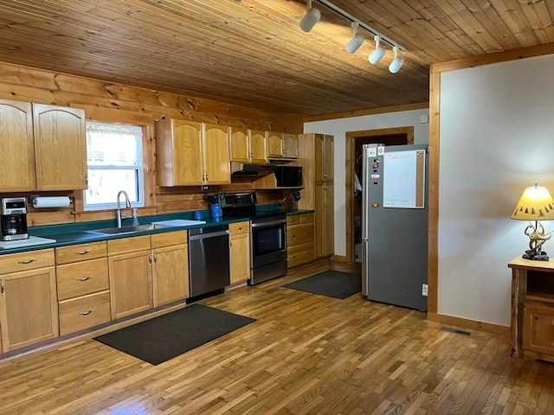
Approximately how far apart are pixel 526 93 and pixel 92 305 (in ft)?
13.3

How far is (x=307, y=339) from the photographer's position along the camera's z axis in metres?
3.49

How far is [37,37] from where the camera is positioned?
9.33 feet

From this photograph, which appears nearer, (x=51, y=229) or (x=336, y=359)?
(x=336, y=359)

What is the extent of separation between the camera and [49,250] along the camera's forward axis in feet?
10.8

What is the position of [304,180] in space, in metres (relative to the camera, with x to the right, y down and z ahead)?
(0.43, -0.43, 6.43)

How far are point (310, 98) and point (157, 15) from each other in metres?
2.99

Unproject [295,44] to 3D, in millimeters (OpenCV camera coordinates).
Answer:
(142, -1241, 3109)

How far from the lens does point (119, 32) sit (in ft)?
9.05

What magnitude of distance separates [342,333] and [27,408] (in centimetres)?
238

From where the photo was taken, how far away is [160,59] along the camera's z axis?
134 inches

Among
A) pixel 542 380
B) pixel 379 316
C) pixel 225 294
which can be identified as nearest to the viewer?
pixel 542 380

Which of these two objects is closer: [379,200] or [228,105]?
[379,200]

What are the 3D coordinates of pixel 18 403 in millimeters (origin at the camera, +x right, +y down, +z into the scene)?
(-1606, 1219, 2541)

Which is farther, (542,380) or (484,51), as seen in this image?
(484,51)

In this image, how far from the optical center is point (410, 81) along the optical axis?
14.5 feet

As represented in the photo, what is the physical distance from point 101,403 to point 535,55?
401 centimetres

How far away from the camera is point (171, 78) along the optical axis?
4043 millimetres

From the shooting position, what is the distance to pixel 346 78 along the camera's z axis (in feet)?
13.9

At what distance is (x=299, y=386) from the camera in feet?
8.89

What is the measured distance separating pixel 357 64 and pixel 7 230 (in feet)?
10.8

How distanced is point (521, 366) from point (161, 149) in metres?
3.93

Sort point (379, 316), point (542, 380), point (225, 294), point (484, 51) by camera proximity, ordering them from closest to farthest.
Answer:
1. point (542, 380)
2. point (484, 51)
3. point (379, 316)
4. point (225, 294)
